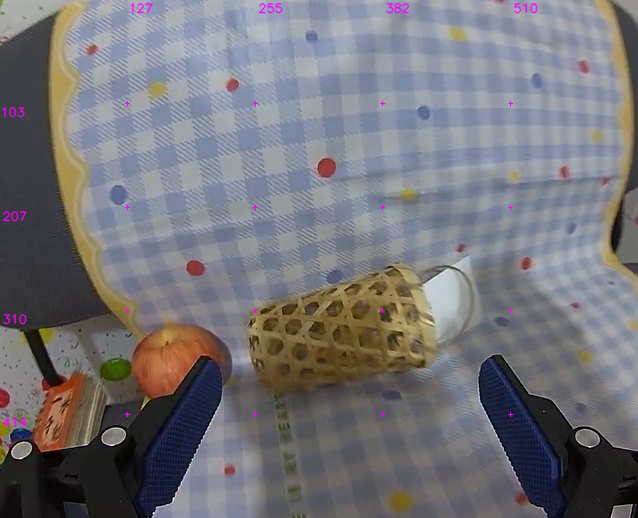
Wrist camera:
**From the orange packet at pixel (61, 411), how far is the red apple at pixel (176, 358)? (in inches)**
around 5.7 inches

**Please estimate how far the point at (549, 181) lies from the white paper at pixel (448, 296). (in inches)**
around 6.4 inches

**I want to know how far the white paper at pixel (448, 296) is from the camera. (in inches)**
around 12.1 inches

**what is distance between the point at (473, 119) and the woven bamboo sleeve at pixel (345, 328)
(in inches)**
around 8.0 inches

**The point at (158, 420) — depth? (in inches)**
around 3.1 inches

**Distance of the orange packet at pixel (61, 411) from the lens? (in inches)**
around 10.2 inches

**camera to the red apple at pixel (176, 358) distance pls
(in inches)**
around 10.9 inches

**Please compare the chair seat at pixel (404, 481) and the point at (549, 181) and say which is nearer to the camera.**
the chair seat at pixel (404, 481)

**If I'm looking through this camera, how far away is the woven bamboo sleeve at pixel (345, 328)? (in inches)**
around 10.3 inches

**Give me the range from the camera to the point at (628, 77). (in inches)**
around 10.8 inches

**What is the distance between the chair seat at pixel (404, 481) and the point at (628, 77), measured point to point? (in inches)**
around 19.1 inches

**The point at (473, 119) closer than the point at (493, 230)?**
yes

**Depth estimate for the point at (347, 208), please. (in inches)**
around 11.1 inches

